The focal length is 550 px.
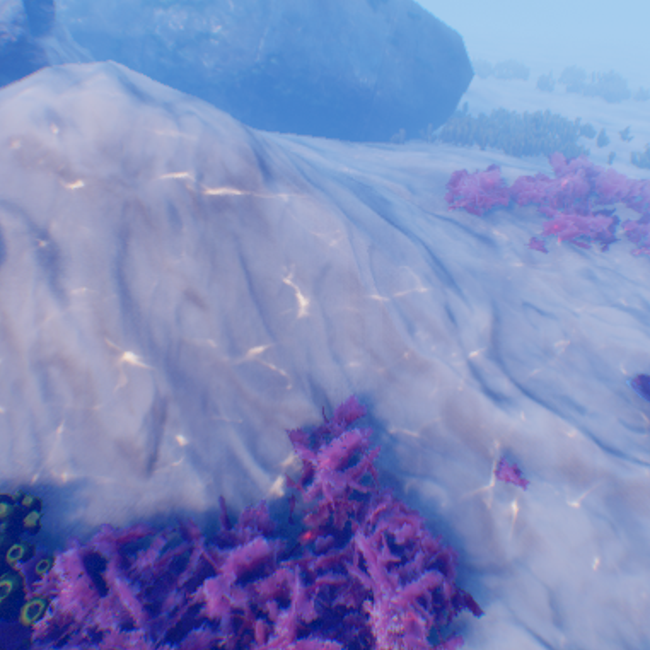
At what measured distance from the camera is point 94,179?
6.06m

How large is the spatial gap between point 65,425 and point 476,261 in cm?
690

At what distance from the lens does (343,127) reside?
15.9 meters

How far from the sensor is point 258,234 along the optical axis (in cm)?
677

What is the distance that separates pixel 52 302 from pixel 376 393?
13.1ft

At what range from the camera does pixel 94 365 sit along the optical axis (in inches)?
240

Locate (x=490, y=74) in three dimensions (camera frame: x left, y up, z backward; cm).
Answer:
(-965, 1464, -2951)

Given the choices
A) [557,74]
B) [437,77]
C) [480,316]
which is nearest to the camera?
[480,316]

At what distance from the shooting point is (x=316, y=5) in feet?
47.2

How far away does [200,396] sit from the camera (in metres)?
6.44

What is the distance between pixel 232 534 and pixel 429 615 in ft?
6.73

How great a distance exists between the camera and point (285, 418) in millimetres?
6838

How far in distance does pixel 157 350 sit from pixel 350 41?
39.9ft

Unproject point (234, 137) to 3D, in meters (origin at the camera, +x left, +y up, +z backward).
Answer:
(1.22, 2.57, -7.16)

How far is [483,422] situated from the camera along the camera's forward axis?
7497 millimetres

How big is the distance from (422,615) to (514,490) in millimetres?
1883

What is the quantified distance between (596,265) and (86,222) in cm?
894

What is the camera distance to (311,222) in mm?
7272

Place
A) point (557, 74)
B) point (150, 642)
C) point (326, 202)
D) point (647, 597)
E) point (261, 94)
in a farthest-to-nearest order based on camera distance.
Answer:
point (557, 74), point (261, 94), point (326, 202), point (647, 597), point (150, 642)

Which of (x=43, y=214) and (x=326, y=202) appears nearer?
(x=43, y=214)

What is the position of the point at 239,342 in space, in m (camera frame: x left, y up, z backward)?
(1.00, -0.15, -6.62)

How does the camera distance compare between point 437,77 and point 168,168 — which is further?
point 437,77

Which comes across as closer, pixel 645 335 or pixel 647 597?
pixel 647 597
